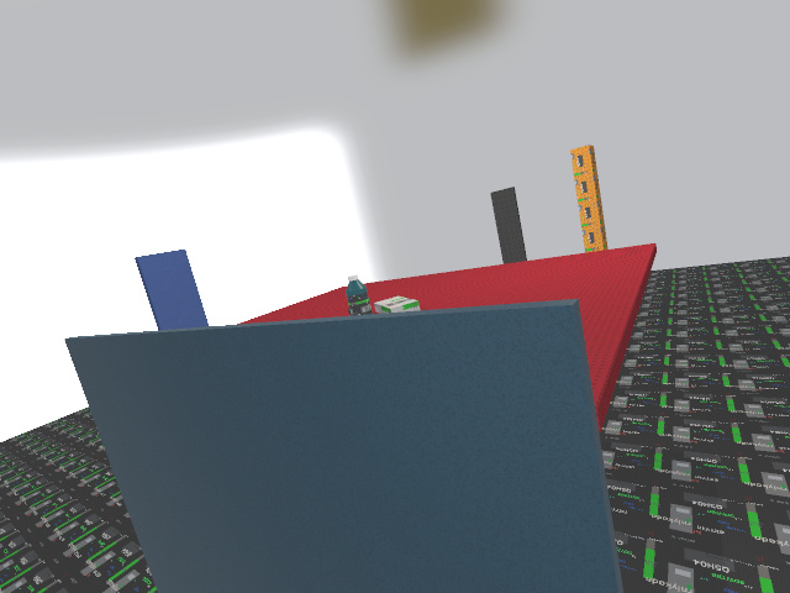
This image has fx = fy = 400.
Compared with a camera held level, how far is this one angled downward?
9°

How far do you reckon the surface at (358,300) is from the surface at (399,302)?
11.6 centimetres

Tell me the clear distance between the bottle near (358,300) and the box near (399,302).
2.5 centimetres

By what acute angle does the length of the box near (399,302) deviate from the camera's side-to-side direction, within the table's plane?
70°

